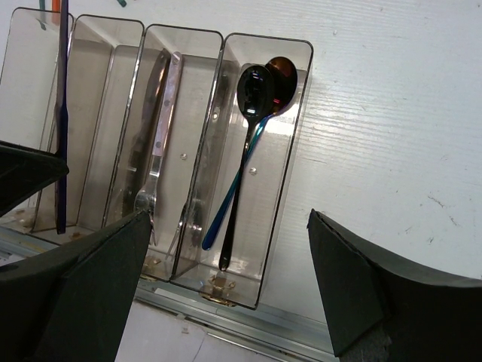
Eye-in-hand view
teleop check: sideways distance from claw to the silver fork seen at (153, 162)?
Left: 4 in.

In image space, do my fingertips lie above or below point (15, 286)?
Above.

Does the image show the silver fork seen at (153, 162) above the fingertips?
Yes.

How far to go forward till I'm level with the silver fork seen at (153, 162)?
6 in.

